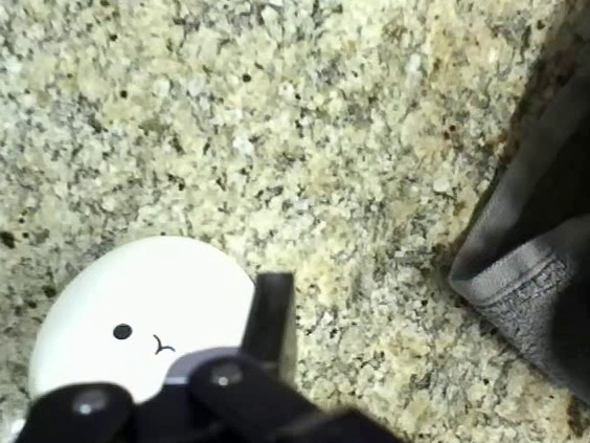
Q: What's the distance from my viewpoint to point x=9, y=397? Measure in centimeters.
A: Estimated at 52.3 centimeters.
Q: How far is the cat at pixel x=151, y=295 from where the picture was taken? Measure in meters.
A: Estimated at 0.389 meters.
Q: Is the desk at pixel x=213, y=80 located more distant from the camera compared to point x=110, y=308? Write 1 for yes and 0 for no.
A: 1
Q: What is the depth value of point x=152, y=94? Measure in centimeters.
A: The depth is 47.0 centimeters.
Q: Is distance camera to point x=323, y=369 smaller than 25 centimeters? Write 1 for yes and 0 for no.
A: 0
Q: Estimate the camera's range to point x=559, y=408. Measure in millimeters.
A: About 483 millimeters.
